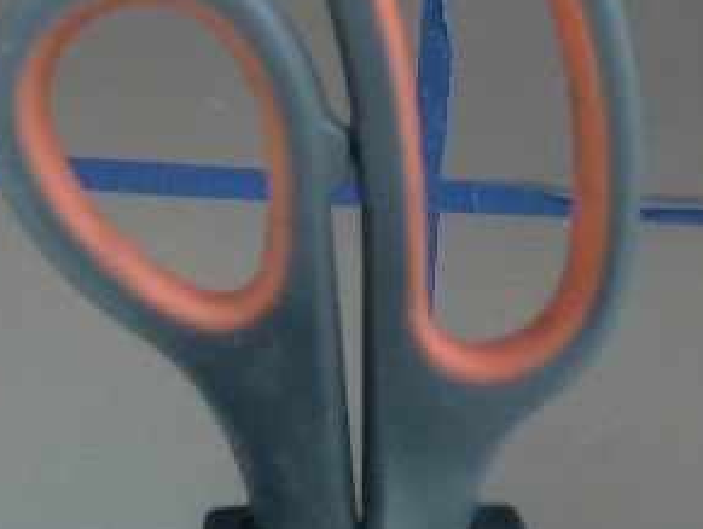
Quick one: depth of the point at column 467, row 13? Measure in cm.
Its depth is about 33.2 cm.
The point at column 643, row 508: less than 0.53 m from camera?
Yes.
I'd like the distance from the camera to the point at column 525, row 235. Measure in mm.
I'd estimate 346 mm.
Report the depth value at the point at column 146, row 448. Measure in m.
0.348 m from the camera.
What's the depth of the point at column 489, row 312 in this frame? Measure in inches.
It's roughly 13.7 in from the lens.
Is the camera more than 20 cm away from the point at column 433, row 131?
Yes.
